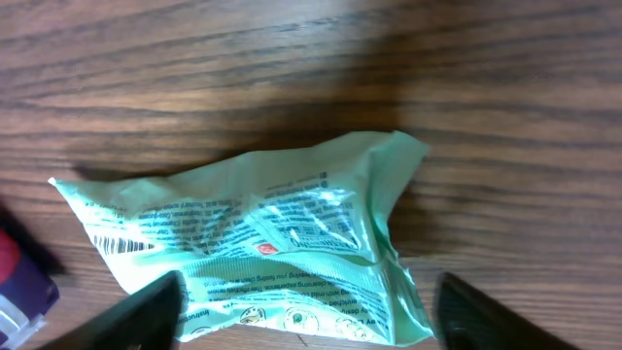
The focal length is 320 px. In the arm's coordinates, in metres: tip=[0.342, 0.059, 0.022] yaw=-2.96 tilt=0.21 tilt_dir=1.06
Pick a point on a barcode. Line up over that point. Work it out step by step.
Barcode: at (115, 242)
Where the gripper would land: (310, 274)
Offset right in the image ≈ -0.074 m
Offset up in the image ≈ -0.004 m
Image right, in the arm's axes = (cos(yaw), sin(yaw)) = (cos(-2.96), sin(-2.96)) = (-0.984, -0.181)
Image up, in the arm's axes = (-sin(yaw), cos(yaw)) = (0.181, -0.984)
Move = offset right × image right + offset up × image up = -0.074 × (-0.984, -0.181) + (-0.004) × (0.181, -0.984) = (0.072, 0.017) m
New position = tip + move = (0.342, 0.059) + (0.072, 0.017) = (0.414, 0.076) m
Distance to move = √(0.072² + 0.017²) = 0.074 m
Lined up to begin with (within 0.02 m)? 0.074 ≥ 0.02, so no
